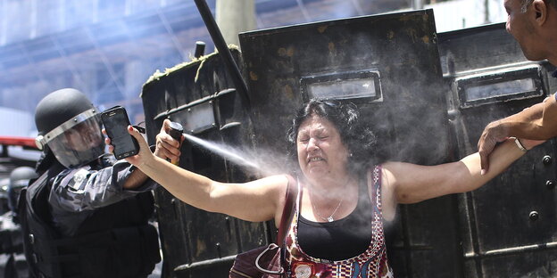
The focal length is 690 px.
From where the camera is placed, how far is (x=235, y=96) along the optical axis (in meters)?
3.88

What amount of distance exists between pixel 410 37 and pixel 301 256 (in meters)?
1.29

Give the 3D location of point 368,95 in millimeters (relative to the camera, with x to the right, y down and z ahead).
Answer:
(480, -232, 3713)

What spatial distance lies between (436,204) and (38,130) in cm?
285

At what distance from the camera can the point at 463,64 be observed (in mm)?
3736

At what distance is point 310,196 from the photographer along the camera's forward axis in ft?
11.8

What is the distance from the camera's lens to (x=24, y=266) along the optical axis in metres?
8.20

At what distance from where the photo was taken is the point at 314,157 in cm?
352

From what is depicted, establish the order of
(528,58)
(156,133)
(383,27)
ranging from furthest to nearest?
(156,133) > (383,27) > (528,58)

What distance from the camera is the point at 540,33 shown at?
2973 mm

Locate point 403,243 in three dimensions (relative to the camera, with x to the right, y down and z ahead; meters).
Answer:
(0.67, 0.56, 3.73)

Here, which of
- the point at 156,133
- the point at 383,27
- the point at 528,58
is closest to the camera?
the point at 528,58

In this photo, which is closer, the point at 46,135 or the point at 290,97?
the point at 290,97

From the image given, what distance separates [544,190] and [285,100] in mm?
1444

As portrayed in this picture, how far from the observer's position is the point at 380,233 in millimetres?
3342

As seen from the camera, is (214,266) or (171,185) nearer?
(171,185)

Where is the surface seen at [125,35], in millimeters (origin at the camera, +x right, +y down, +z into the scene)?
(-7317, -4971, 33156)

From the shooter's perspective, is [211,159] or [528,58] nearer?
[528,58]

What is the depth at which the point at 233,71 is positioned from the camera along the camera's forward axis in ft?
12.2

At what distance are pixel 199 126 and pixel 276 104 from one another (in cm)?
57

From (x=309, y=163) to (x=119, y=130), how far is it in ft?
3.15

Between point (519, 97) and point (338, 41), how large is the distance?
100 centimetres

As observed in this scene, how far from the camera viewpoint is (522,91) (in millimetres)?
3654
